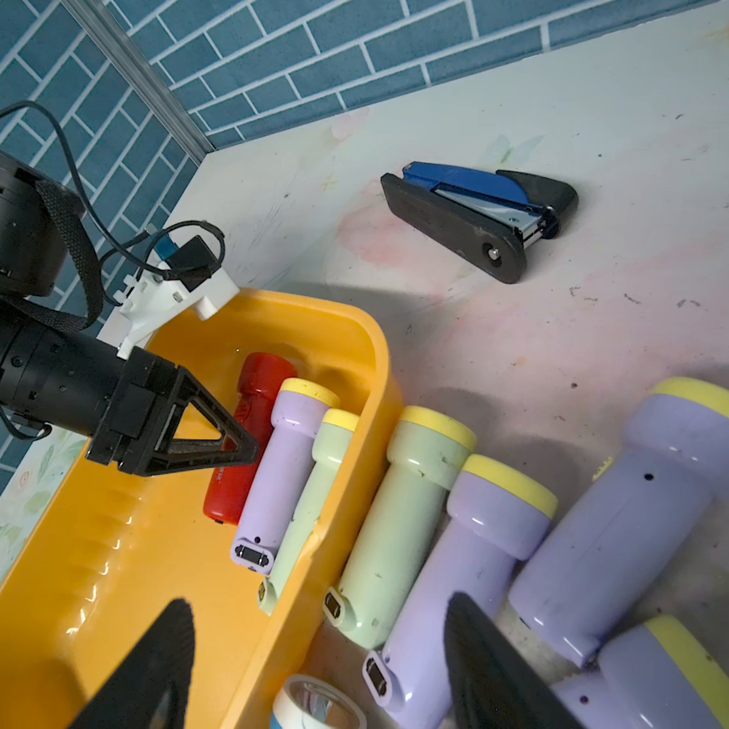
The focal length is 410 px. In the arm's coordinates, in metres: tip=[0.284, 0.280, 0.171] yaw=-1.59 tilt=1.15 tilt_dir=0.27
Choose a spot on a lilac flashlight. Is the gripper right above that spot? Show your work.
Lilac flashlight: at (304, 401)
Spot straight below the gripper: (478, 652)
Gap right in the image ≈ -0.073 m
Gap up in the image ≈ 0.135 m
Image right, in the arm's axes = (cos(yaw), sin(yaw)) = (cos(-1.59), sin(-1.59)) = (-0.019, -1.000)
Image up, in the arm's axes = (-sin(yaw), cos(yaw)) = (1.000, -0.019)
Move = gap right · image right + gap up · image up = -0.073 · (-0.019, -1.000) + 0.135 · (1.000, -0.019) = (0.136, 0.070) m
Target = tip + move = (0.284, 0.280) + (0.136, 0.070) = (0.420, 0.350) m
Length of the move = √(0.136² + 0.070²) = 0.153 m
Lined up (within 0.02 m)? 0.153 ≥ 0.02, so no
